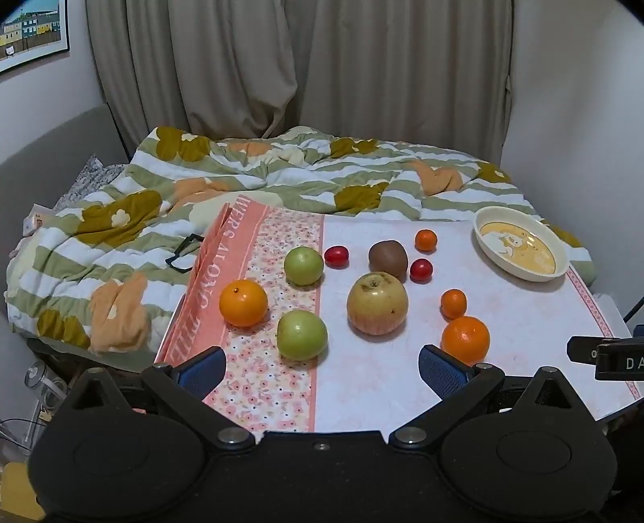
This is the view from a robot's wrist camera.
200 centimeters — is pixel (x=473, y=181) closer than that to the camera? yes
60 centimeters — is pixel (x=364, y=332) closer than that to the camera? yes
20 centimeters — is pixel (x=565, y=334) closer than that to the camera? no
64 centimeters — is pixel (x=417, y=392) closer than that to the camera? yes
